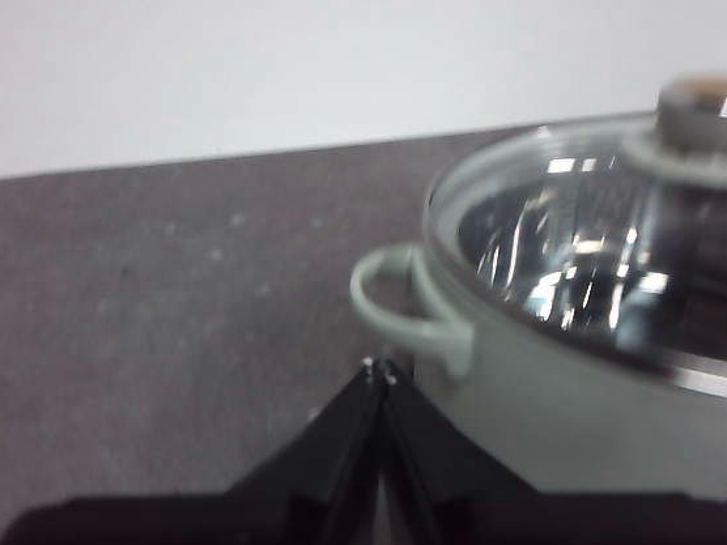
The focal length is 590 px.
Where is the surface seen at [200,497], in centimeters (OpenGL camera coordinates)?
(-1.6, -2.2, -5.9)

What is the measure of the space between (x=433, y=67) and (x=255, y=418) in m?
0.550

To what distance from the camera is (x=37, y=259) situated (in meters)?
0.547

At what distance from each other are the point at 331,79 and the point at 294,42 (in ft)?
0.202

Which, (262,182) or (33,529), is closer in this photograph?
(33,529)

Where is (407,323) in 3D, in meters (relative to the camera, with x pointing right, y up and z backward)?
(0.017, -0.020, -0.232)

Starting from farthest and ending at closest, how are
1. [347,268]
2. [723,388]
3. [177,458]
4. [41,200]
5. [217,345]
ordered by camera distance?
1. [41,200]
2. [347,268]
3. [217,345]
4. [177,458]
5. [723,388]

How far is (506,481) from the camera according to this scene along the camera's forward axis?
0.268ft

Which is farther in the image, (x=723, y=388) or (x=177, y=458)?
(x=177, y=458)

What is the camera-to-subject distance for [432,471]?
0.085 metres

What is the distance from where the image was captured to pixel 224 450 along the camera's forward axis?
0.340 m

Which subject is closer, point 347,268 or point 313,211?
point 347,268

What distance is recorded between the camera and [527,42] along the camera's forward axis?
0.756 metres

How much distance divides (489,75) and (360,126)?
18.2cm

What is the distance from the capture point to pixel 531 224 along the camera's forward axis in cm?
34.4

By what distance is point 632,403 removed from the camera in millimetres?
183

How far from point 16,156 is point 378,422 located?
29.86 inches

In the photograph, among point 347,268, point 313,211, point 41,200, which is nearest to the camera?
point 347,268

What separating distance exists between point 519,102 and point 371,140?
0.209 m

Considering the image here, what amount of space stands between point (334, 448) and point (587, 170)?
0.985ft

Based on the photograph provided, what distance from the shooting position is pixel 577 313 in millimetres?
369

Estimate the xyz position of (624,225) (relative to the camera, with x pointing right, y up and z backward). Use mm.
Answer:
(159, 29, -358)

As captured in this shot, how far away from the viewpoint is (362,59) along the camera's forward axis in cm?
73.4
